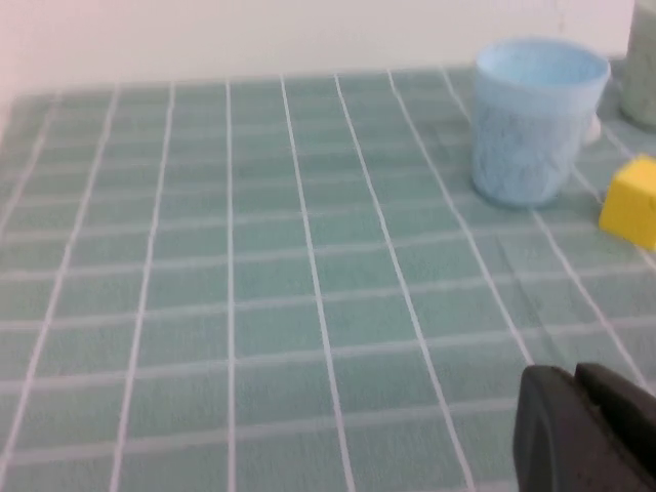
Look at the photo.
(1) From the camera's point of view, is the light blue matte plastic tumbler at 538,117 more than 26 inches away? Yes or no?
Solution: no
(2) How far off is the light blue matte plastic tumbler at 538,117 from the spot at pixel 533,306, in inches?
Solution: 4.3 inches
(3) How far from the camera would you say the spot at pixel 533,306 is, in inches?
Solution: 13.3 inches
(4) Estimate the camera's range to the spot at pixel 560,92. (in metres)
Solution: 0.348 metres
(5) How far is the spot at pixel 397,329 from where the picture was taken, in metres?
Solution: 0.326 metres
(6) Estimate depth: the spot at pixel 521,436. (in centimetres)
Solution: 11.4 centimetres
